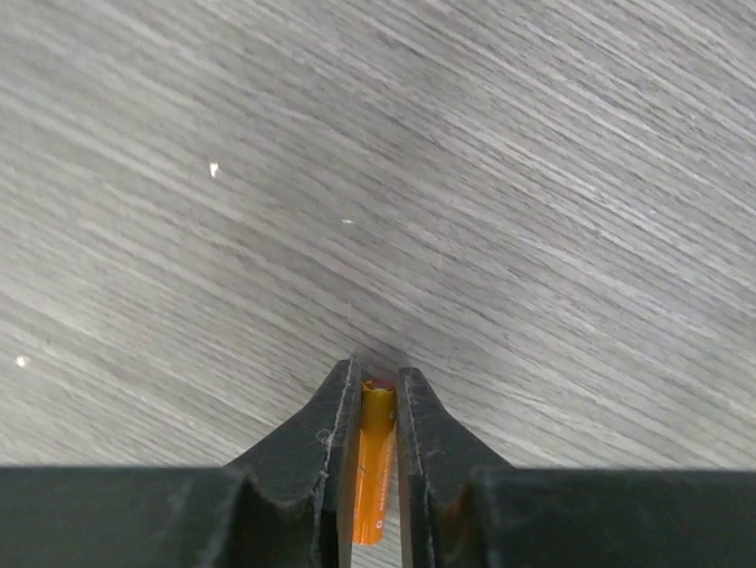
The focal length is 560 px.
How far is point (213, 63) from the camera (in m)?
0.14
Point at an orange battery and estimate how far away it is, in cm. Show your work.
Position in the image: (379, 395)
Opposite edges: (369, 544), (380, 381)
Span in the image = sqrt((380 - 369)^2 + (544 - 381)^2) = 163 px
Physical span: about 3.9 cm
Distance from the camera = focal length * physical span / span in the image = 560 * 3.9 / 163 = 13.4 cm
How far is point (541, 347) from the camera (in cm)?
15.4
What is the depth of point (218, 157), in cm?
14.3
